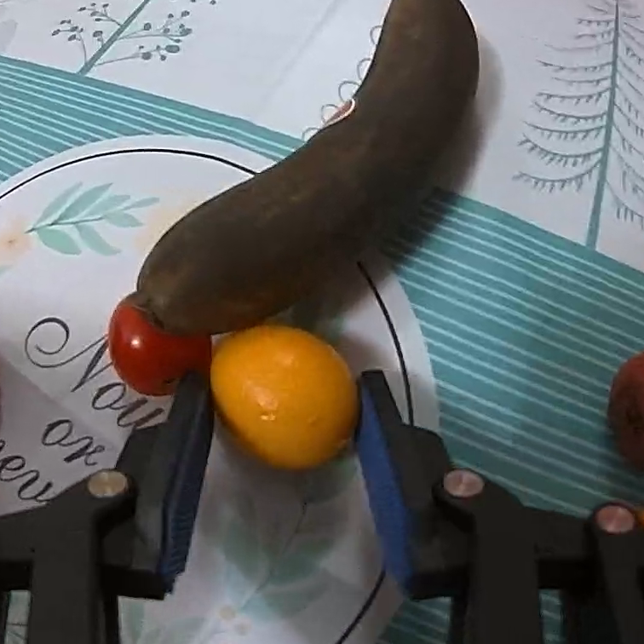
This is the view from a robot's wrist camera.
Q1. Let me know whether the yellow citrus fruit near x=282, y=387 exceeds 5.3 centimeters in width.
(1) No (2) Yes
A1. (1)

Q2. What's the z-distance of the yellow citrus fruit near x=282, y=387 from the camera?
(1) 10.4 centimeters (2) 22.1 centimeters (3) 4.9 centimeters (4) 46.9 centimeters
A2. (1)

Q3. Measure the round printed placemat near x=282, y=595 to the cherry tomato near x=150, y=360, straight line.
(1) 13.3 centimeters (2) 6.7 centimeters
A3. (2)

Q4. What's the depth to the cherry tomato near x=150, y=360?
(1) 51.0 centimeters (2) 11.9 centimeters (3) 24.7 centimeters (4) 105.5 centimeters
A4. (2)

